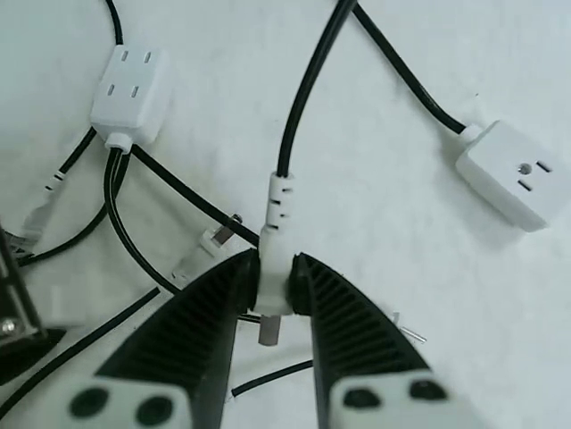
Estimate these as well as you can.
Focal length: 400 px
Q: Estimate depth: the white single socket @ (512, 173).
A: 18.0 centimetres
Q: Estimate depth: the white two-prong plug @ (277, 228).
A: 13.0 centimetres
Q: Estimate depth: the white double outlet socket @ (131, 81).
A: 19.6 centimetres
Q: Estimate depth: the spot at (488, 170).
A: 18.2 centimetres
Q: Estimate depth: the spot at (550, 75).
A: 20.2 centimetres
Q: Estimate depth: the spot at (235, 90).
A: 21.3 centimetres
